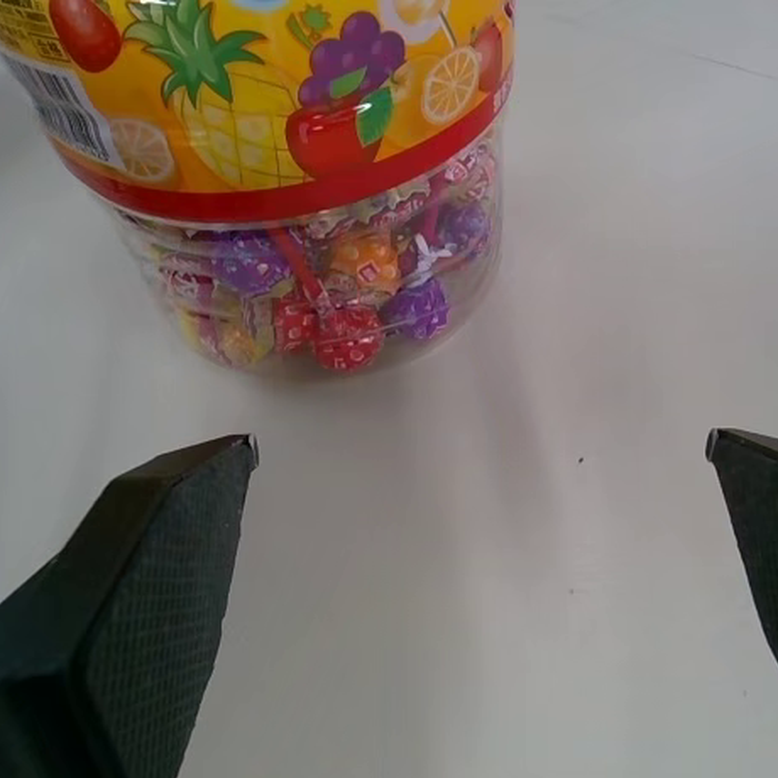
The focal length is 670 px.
> If you were moving the purple lollipop instead, would you move it left or right, as the camera sees it, to put it dead centre?
A. left
B. right
B. right
> Which side of the photo is the purple lollipop on, right or left?
A. right
B. left
B. left
